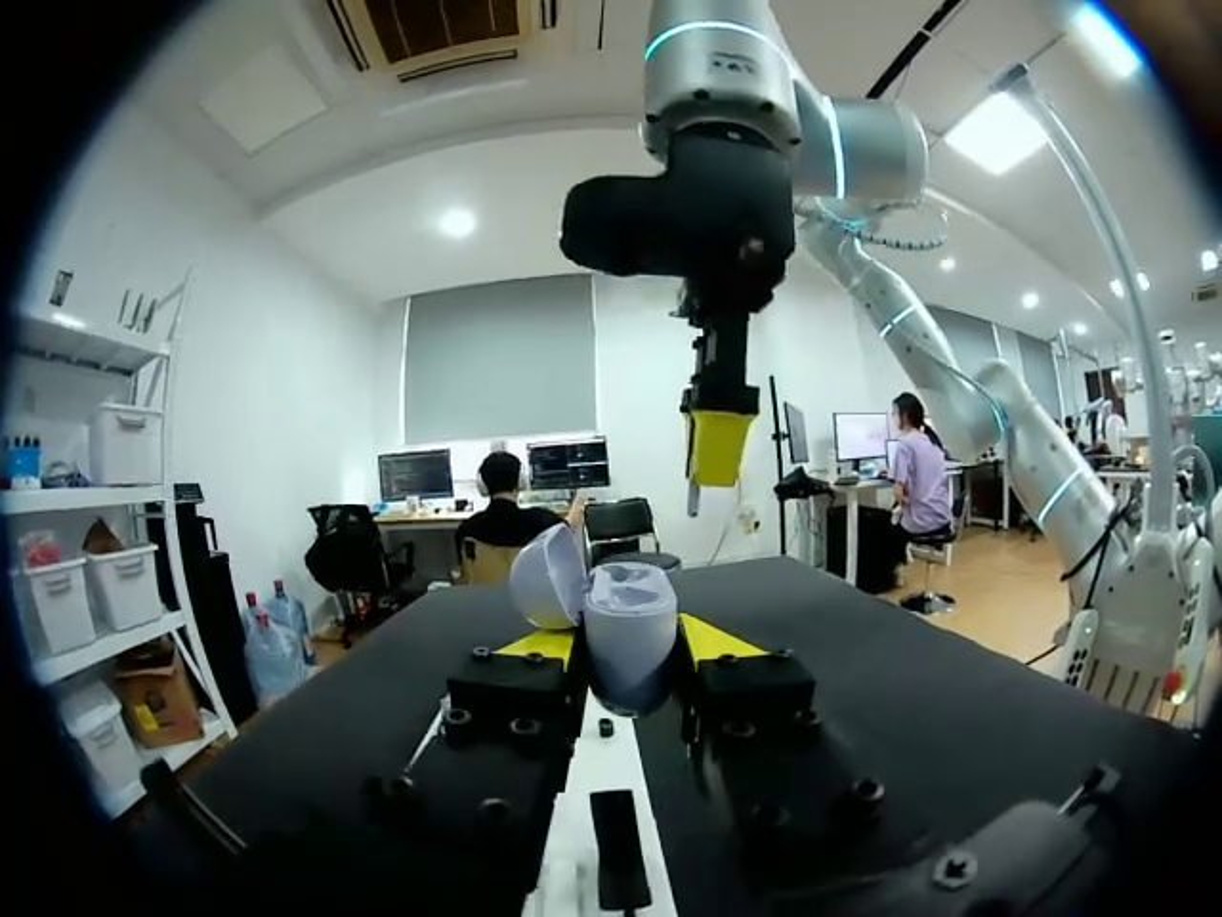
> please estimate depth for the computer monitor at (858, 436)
252.5 centimeters
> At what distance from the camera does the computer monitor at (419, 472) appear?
256.8 centimeters
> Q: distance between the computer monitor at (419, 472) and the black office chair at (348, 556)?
102.0 centimeters
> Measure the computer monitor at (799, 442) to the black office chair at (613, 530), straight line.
134.4 centimeters
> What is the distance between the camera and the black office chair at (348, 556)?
163.7 centimeters
